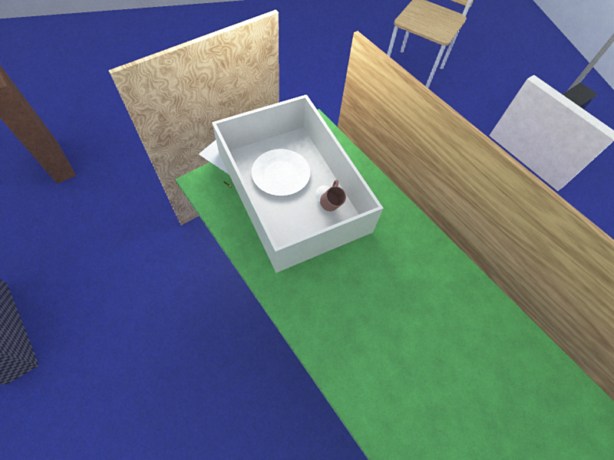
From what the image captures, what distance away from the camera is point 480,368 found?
3.974ft

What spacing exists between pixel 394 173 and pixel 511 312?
782 mm

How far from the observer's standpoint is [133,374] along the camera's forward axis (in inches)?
75.87

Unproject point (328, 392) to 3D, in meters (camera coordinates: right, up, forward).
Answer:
(0.064, -0.494, 1.151)

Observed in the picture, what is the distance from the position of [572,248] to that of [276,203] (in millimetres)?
1016

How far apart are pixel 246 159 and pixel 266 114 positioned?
198mm

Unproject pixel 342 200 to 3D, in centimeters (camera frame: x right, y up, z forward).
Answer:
(13.1, 10.9, 139.0)

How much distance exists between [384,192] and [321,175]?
0.872 feet

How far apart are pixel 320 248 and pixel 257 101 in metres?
1.023

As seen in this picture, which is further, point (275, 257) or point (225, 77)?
point (225, 77)

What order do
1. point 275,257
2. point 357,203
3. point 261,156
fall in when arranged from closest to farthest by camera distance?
point 275,257, point 357,203, point 261,156

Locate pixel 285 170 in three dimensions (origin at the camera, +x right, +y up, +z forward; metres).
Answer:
(-0.090, 0.244, 1.548)

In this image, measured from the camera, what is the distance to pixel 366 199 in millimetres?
1358

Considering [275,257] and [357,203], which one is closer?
[275,257]

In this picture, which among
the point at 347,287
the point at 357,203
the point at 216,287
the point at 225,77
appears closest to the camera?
the point at 347,287

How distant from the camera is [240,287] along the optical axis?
2.190 m

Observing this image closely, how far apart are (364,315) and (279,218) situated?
0.473 meters

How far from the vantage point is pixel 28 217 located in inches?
91.91

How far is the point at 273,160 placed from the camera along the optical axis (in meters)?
1.567

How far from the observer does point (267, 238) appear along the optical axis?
1.234 m

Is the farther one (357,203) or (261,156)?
(261,156)

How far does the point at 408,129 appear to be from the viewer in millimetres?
1553

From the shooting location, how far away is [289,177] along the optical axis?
1.532 meters
